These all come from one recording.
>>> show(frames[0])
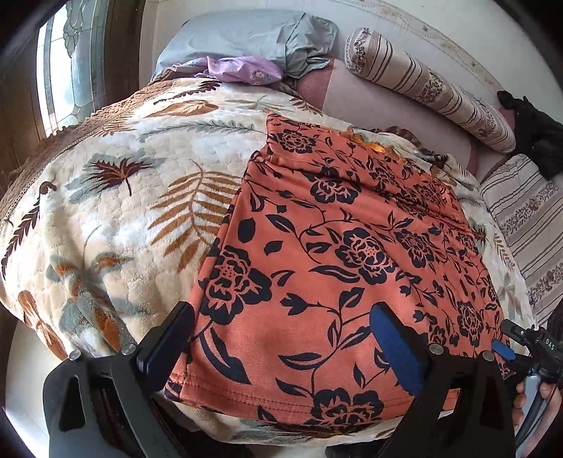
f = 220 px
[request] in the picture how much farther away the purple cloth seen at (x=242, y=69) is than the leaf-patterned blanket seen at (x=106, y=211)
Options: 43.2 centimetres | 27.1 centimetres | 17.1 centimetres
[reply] 27.1 centimetres
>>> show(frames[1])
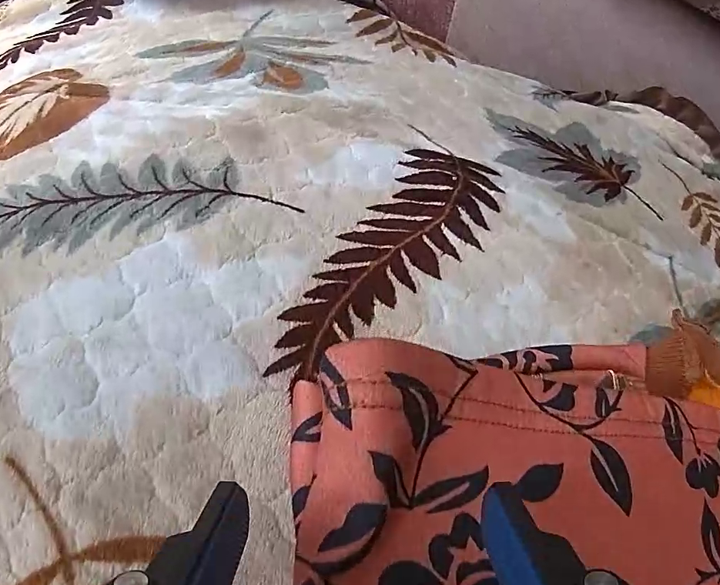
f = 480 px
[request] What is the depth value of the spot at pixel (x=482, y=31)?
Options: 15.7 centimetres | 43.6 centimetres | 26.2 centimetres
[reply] 43.6 centimetres
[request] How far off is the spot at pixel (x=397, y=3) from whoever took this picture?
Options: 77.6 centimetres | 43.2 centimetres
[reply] 43.2 centimetres
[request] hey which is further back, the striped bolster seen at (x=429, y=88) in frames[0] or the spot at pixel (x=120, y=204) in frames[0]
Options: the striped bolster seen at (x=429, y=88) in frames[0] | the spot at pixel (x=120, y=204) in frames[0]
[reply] the striped bolster seen at (x=429, y=88) in frames[0]
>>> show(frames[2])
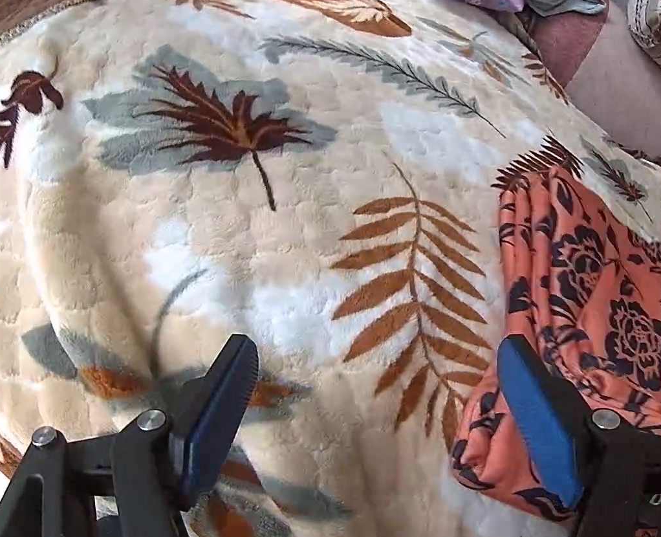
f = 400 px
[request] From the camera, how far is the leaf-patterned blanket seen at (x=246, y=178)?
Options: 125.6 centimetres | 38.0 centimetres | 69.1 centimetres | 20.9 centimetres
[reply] 20.9 centimetres
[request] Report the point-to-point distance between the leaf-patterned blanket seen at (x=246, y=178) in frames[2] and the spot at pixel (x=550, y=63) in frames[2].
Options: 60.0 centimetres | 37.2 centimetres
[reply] 60.0 centimetres
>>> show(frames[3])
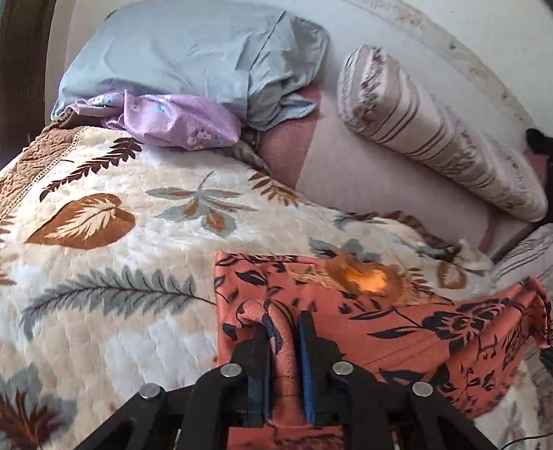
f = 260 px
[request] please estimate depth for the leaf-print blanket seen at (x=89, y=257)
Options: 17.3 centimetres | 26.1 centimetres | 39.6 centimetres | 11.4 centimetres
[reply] 26.1 centimetres
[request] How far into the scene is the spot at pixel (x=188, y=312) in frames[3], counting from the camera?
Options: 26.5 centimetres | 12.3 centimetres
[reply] 26.5 centimetres
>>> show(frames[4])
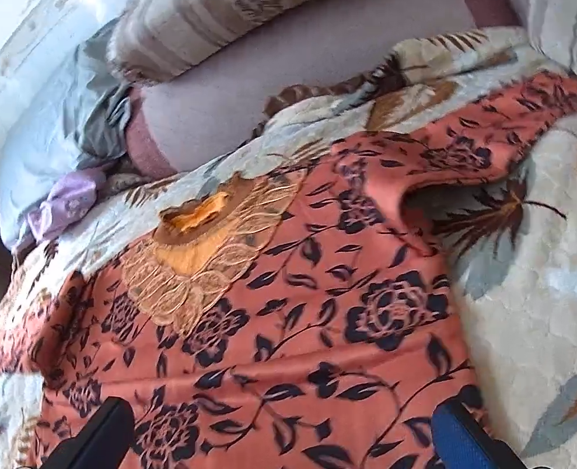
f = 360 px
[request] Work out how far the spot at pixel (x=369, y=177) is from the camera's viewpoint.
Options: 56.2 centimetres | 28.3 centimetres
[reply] 28.3 centimetres
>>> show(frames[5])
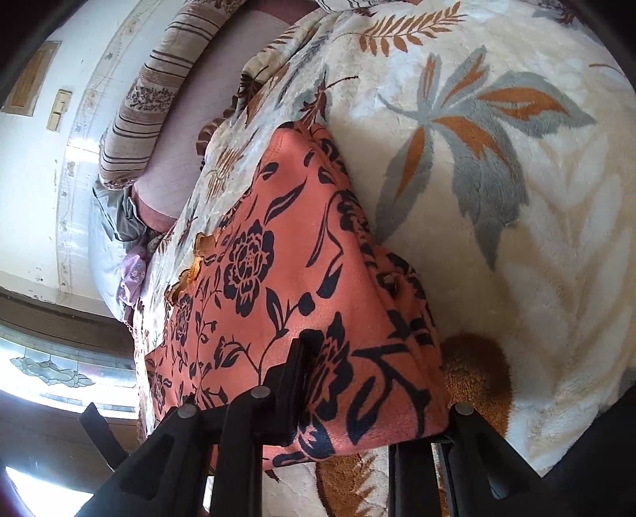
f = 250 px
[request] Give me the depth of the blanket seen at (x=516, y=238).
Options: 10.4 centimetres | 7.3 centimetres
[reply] 7.3 centimetres
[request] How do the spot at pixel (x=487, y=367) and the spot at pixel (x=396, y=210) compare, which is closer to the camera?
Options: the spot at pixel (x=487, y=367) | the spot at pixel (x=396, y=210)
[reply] the spot at pixel (x=487, y=367)
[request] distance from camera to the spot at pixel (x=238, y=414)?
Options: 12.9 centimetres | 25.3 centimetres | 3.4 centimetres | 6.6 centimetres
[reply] 6.6 centimetres
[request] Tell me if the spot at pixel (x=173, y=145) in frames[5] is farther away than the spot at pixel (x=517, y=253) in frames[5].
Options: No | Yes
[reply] Yes
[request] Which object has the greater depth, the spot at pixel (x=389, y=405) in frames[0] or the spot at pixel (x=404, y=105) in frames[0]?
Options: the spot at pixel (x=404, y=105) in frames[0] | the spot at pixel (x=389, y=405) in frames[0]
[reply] the spot at pixel (x=404, y=105) in frames[0]
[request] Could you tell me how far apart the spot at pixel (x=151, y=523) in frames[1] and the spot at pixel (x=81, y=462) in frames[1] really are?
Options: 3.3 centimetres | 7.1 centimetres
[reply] 3.3 centimetres
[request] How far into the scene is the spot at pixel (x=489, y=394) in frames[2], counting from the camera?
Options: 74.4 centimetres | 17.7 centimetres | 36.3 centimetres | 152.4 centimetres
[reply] 17.7 centimetres
